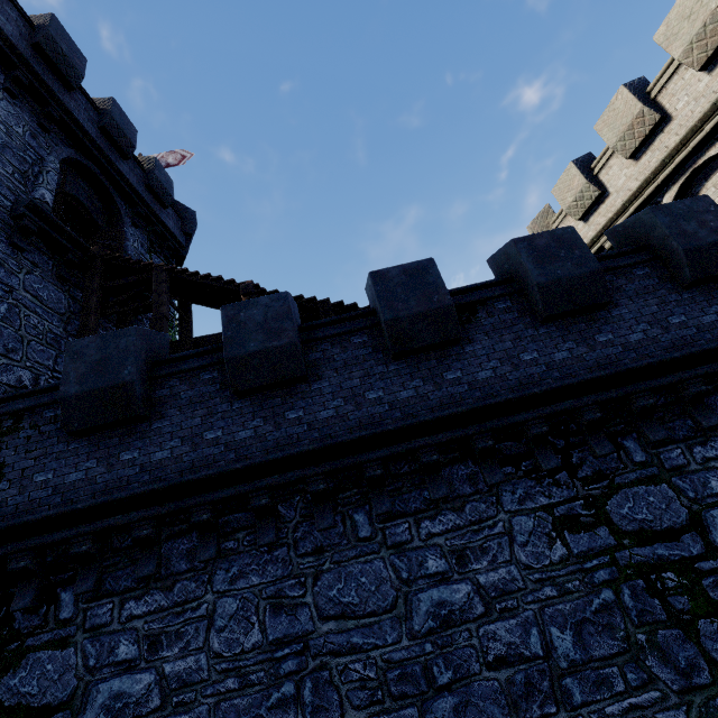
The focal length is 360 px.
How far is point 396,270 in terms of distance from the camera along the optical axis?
23.5 ft

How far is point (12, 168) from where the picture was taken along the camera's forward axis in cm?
959

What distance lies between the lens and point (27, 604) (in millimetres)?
5746

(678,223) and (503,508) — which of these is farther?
(678,223)

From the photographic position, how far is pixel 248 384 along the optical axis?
257 inches

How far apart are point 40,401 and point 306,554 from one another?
582 cm

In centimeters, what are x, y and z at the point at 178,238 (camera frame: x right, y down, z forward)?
(-865, -579, 1725)

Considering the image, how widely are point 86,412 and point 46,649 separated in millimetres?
3688

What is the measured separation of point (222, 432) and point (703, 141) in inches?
585

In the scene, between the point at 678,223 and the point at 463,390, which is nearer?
the point at 463,390

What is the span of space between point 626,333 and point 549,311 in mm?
1550

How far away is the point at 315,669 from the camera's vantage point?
17.5 feet

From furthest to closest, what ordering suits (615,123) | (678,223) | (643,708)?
(615,123) → (678,223) → (643,708)

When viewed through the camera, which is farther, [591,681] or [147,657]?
[147,657]

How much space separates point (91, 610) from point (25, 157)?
11.8 metres

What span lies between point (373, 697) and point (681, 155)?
1535cm

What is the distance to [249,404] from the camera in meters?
6.67

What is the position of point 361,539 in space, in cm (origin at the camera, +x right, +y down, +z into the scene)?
(5, 303, 605)

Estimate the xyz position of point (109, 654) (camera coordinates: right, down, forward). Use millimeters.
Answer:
(-3870, 4584, 5566)

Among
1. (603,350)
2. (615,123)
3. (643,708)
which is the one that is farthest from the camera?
(615,123)

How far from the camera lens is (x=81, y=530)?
596 cm

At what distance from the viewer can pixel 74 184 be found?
1253cm

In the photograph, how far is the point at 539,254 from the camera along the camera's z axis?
7113 millimetres
